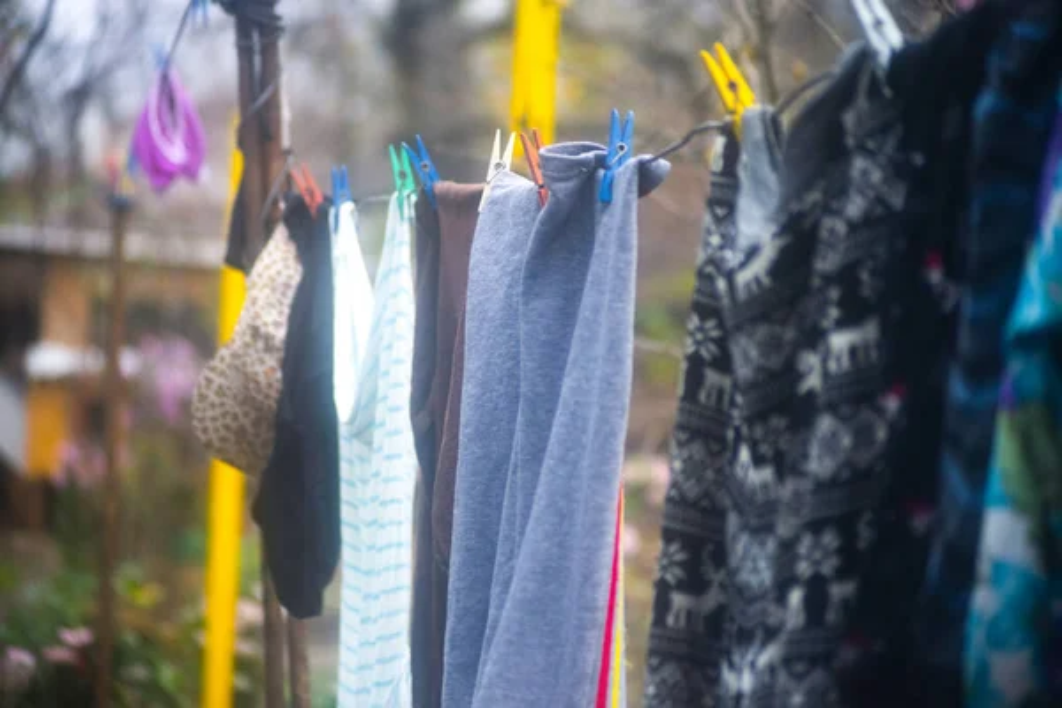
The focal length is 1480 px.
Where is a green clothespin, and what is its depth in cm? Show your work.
Pixel: (402, 177)
Edge pixels: (393, 146), (404, 216)
Span in pixels = √((404 − 393)² + (216 − 146)²) = 71 px
True span ≈ 6.9 cm
Distance = focal length × true span ÷ span in pixels = 1480 × 6.9 ÷ 71 = 143.8 cm
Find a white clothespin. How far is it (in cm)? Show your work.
Pixel: (498, 161)
Edge pixels: (480, 209), (510, 133)
Span in pixels = √((510 − 480)² + (209 − 133)²) = 82 px
True span ≈ 7.3 cm
Distance = focal length × true span ÷ span in pixels = 1480 × 7.3 ÷ 82 = 131.8 cm
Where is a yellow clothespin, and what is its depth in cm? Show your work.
Pixel: (730, 84)
Edge pixels: (714, 45), (740, 135)
Span in pixels = √((740 − 714)² + (135 − 45)²) = 94 px
True span ≈ 7.2 cm
Distance = focal length × true span ÷ span in pixels = 1480 × 7.2 ÷ 94 = 113.4 cm
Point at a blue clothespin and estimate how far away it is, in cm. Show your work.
Pixel: (616, 151)
Edge pixels: (604, 202), (627, 112)
Span in pixels = √((627 − 604)² + (202 − 112)²) = 93 px
True span ≈ 7.3 cm
Distance = focal length × true span ÷ span in pixels = 1480 × 7.3 ÷ 93 = 116.2 cm
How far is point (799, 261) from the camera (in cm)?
103.9
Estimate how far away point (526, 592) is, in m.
1.108
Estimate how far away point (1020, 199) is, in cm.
92.4
